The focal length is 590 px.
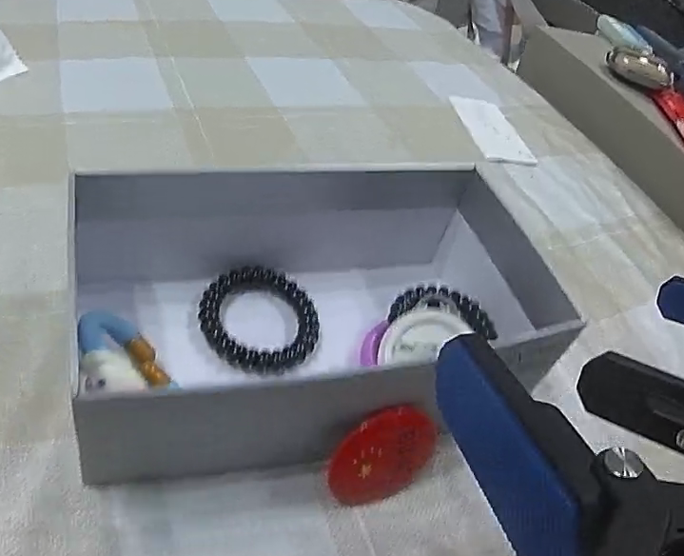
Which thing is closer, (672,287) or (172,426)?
(172,426)

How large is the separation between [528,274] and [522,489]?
16.6cm

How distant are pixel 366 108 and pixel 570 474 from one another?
0.367 m

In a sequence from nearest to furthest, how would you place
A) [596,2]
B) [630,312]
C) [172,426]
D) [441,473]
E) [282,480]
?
[172,426] → [282,480] → [441,473] → [630,312] → [596,2]

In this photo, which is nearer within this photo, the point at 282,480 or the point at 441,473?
the point at 282,480

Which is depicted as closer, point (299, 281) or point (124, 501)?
point (124, 501)

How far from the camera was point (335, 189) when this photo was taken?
0.804 feet

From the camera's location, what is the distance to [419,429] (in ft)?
0.656

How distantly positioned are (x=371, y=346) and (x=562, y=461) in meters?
0.167

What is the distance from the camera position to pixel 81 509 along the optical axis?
0.173m

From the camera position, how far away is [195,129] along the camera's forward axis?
34.2 cm

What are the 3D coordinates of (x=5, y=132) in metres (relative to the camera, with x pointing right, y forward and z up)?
(-0.193, 0.290, 0.081)

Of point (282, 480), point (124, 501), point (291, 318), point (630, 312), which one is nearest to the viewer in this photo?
point (124, 501)

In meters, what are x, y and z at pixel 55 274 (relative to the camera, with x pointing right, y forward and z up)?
(-0.124, 0.236, -0.001)

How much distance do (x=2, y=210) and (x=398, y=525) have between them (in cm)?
22.9

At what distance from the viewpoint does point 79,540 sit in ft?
0.545

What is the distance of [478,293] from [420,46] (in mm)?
342

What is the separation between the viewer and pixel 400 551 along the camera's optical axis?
0.198m

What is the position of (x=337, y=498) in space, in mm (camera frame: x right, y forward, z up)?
(2, 207, -81)

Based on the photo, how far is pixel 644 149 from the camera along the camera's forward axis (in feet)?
1.472

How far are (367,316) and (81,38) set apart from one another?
0.310 metres

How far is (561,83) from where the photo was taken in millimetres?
520

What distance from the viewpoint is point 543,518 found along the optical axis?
7.9cm
